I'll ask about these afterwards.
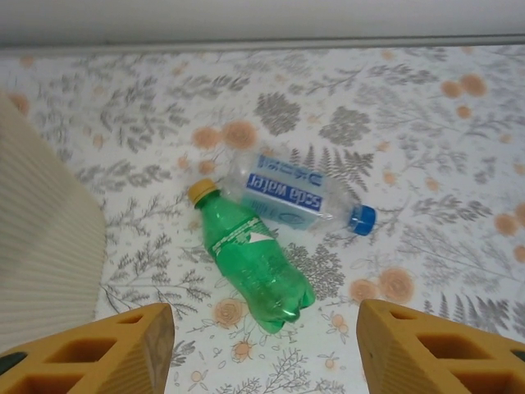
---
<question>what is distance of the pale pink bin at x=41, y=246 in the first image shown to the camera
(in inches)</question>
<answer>7.6 inches</answer>
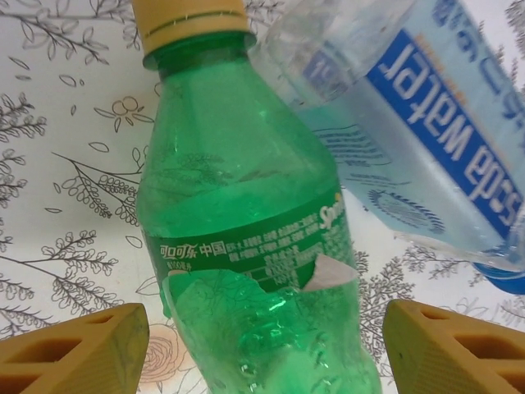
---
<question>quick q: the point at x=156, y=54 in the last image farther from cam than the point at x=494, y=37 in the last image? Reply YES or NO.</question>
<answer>NO</answer>
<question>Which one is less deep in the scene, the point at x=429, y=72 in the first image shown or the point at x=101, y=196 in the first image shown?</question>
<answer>the point at x=101, y=196 in the first image shown</answer>
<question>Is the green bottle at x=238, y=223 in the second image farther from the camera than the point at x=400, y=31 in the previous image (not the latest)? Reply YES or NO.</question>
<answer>NO</answer>
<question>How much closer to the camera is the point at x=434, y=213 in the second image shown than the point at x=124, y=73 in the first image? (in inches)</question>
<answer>11.6 inches</answer>
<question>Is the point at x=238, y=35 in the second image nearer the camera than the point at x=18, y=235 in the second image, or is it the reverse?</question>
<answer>the point at x=238, y=35 in the second image</answer>
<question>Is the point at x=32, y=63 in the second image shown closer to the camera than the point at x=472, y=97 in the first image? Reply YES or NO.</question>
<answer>YES</answer>
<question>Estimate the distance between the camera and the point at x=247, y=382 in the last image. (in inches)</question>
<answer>3.3 inches</answer>
